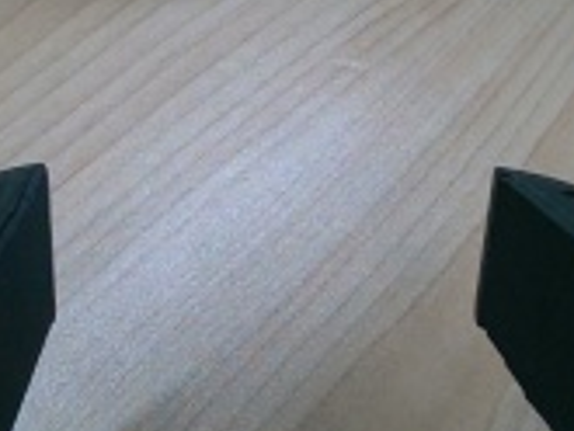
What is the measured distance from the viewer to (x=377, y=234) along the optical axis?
146 mm

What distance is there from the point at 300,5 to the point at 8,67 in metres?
0.07

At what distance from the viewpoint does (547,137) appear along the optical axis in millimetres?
160

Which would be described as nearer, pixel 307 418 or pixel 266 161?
pixel 307 418

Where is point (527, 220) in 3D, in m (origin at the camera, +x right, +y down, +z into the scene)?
(0.028, 0.000, 0.093)

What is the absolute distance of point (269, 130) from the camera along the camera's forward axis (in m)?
0.16

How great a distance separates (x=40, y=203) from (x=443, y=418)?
0.07 meters

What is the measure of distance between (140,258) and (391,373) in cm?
4.9

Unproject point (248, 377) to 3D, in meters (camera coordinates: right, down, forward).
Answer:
(-0.007, 0.027, 0.130)

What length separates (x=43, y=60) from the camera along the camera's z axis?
0.538 feet

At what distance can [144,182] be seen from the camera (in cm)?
14.9

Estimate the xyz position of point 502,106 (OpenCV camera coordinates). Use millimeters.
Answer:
(45, -23, 164)

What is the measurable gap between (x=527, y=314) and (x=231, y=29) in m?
0.10

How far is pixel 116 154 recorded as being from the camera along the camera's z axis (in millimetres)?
152

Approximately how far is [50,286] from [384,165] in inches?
3.00

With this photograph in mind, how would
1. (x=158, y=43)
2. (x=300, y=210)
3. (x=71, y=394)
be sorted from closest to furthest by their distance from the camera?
(x=71, y=394) → (x=300, y=210) → (x=158, y=43)

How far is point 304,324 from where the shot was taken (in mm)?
135

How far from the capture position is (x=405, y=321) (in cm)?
13.7

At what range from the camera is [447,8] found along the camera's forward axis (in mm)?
178

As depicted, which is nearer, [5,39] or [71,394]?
[71,394]

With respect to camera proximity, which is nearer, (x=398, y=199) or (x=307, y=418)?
(x=307, y=418)

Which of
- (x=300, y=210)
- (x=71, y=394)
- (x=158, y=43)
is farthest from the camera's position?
(x=158, y=43)

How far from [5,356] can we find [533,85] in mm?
128
